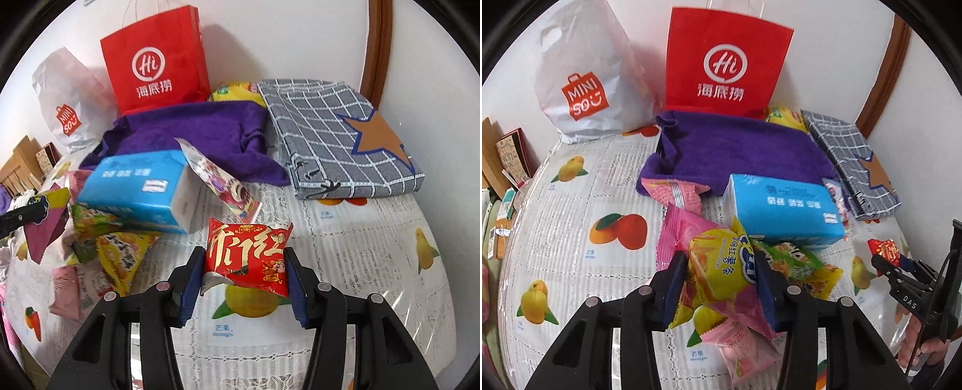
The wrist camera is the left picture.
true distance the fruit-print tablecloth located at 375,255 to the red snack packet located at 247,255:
0.170 m.
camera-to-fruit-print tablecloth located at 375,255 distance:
0.170 m.
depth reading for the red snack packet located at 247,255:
0.098 m.
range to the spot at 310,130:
0.272 m.
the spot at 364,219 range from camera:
0.201 m.
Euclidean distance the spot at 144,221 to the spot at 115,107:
0.406 m.
